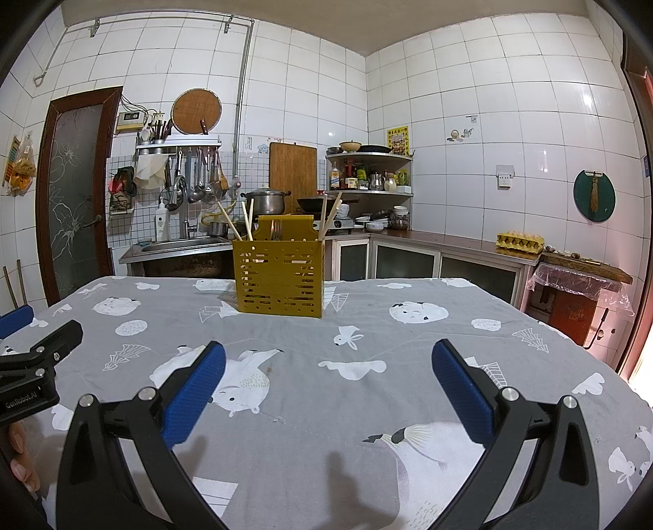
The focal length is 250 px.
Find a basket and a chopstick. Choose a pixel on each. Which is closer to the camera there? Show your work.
Basket: at (280, 277), depth ≈ 40.6 cm
Chopstick: at (248, 221), depth ≈ 45.5 cm
Compare the depths: 40.6 < 45.5
Closer: basket
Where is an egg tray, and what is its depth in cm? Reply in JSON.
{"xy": [511, 241], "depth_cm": 118.5}
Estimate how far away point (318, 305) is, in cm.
41.6
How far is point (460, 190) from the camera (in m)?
1.650
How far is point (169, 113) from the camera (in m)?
1.203
